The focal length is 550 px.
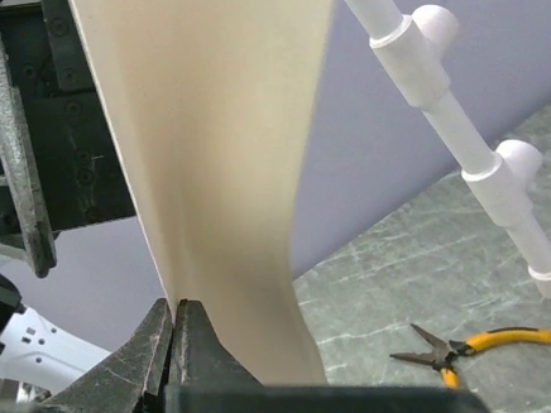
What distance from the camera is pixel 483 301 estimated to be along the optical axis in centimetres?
62.1

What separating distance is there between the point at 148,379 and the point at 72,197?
0.133 m

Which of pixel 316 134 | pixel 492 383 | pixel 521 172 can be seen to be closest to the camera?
pixel 521 172

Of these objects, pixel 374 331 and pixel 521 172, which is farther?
pixel 374 331

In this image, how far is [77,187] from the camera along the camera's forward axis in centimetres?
20.2

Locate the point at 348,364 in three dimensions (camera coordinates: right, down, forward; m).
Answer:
(0.086, 0.190, 0.664)

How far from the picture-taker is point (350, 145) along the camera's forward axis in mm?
778

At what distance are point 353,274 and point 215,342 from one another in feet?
2.230

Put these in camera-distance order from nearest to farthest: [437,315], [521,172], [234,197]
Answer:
[234,197]
[521,172]
[437,315]

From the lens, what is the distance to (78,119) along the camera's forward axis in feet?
0.654

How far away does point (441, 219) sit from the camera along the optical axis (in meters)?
0.747

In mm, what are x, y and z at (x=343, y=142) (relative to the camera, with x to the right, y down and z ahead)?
(89, -87, 773)

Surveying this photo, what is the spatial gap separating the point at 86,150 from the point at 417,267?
1.885ft

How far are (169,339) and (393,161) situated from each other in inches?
28.34

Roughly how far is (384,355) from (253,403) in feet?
2.105

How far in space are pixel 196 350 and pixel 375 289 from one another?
64.6cm

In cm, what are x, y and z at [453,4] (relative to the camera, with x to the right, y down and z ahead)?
(21.4, -24.7, 72.2)

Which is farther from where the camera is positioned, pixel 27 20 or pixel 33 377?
pixel 33 377

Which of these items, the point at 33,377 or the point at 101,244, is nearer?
the point at 33,377

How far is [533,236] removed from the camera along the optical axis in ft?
1.694

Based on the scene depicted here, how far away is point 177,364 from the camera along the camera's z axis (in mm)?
95

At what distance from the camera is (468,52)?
0.756 metres

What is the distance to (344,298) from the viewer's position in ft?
2.448
